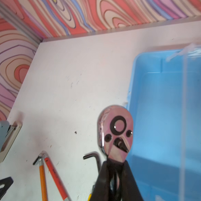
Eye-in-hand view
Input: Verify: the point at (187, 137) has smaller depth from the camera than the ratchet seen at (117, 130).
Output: Nope
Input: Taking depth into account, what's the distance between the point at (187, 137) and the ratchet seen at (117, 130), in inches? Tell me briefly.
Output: Around 8.8 in.
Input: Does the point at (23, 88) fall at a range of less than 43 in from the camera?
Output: Yep
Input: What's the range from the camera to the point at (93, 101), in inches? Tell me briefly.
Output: About 14.4 in from the camera.
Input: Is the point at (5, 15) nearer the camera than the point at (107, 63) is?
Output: Nope
